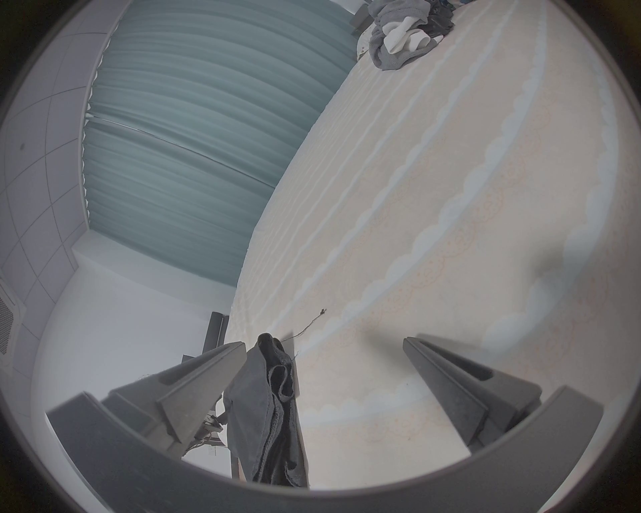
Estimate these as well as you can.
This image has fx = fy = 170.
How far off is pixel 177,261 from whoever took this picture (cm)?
194.4
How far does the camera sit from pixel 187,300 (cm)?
185.1
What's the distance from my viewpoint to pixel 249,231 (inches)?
72.7
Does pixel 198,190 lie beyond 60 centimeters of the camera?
yep
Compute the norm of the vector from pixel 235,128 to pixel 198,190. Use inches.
27.8
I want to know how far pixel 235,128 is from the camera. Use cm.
115.0
